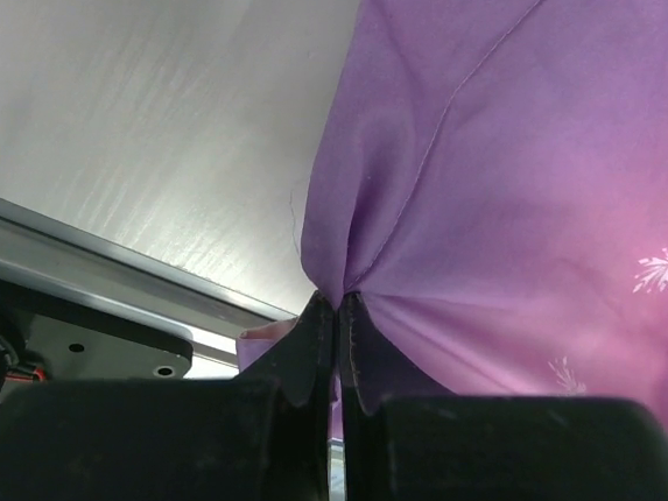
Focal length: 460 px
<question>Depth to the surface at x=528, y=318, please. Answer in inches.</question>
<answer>around 8.5 in</answer>
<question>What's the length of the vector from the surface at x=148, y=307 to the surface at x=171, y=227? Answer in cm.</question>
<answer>around 4.7 cm</answer>
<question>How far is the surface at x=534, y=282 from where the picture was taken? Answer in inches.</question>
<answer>around 8.1 in</answer>
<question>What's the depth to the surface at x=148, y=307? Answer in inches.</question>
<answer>around 7.9 in</answer>
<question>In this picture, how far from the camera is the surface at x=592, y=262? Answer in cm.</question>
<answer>around 21.3 cm</answer>
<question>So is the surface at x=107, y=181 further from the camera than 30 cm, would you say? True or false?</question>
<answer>false</answer>
